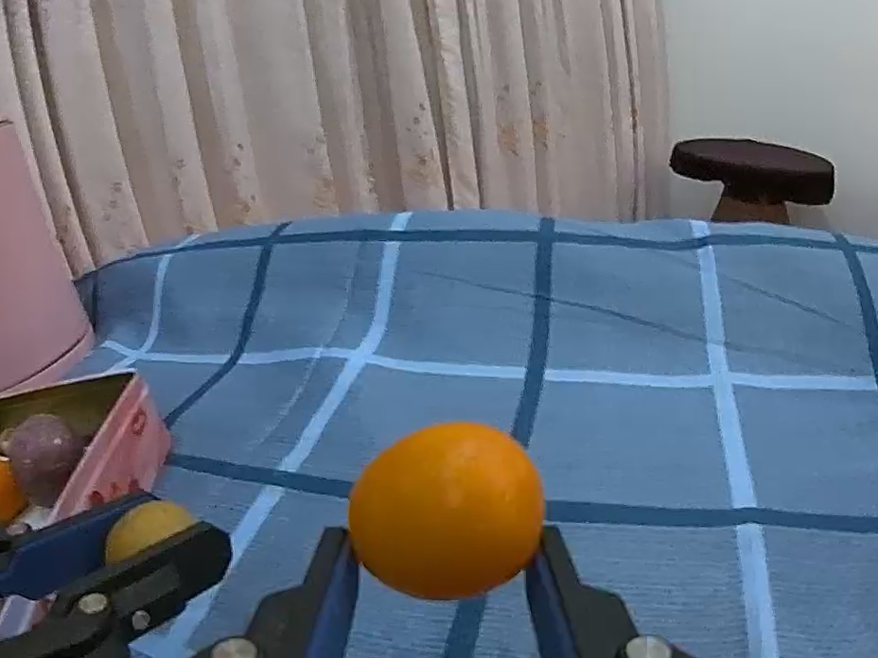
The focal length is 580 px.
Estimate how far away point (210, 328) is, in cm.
41.4
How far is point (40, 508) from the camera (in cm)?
26.9
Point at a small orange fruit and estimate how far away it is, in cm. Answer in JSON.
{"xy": [446, 512], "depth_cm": 10.1}
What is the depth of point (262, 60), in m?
1.07
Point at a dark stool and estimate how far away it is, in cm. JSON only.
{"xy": [762, 176], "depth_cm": 158.7}
